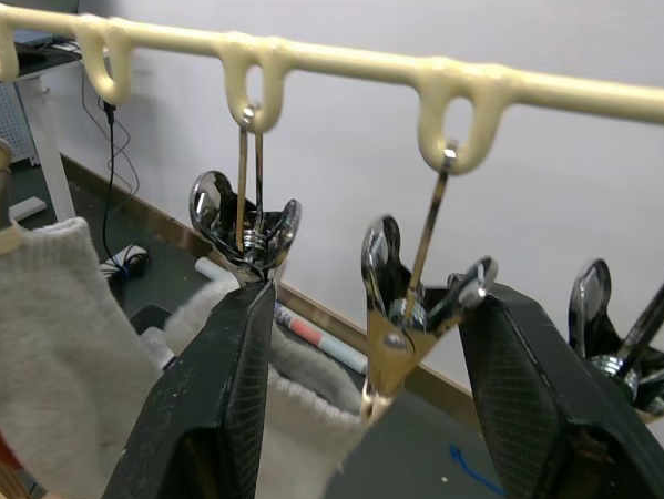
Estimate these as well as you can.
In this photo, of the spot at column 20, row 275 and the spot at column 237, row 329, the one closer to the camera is the spot at column 237, row 329.
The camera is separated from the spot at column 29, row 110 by 89.8 cm.
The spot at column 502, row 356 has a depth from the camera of 7.7 cm.
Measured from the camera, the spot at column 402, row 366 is 11.1 cm away.
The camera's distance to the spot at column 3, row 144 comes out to 14.2 cm.
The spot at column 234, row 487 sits 6.5 cm from the camera.
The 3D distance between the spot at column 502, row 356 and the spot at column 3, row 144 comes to 16.4 cm.
